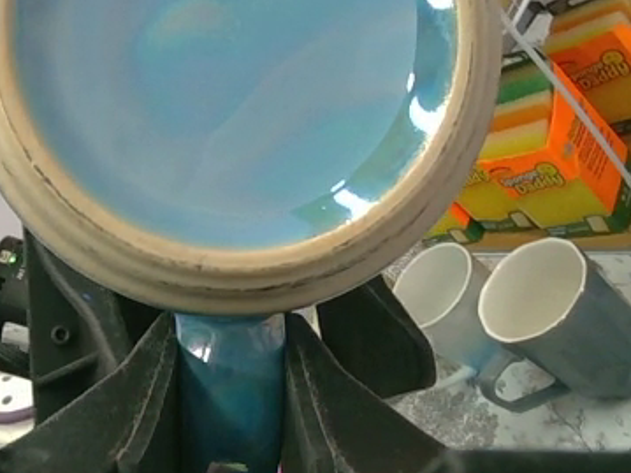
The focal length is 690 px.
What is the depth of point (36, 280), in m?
0.24
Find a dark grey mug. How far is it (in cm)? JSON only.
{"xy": [551, 310], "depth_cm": 47.3}
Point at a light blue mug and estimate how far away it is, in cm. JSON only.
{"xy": [227, 29], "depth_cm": 9.9}
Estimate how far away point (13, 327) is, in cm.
31.5
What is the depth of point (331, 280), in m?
0.10
